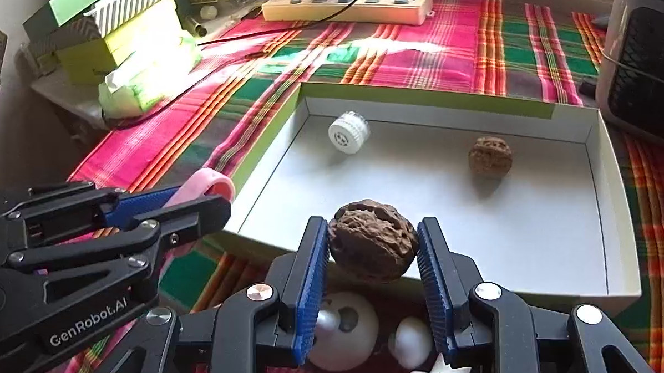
### Suppose the walnut is dragged straight away from the white round toy. Which way does it move in the camera's view, right or left?
Right

### Trading the positions of the white cap near (x=348, y=131) and the walnut, which of them, the walnut or the white cap near (x=348, y=131), moves to the right?
The white cap

### Turn this photo 90° to the right: does the pink clip end up above or below the white cap near (x=348, y=131)?
Above

### Sweeping the white round toy closer to the pink clip: fingers go on which side of the white round toy, right or left, in the camera view?
Right

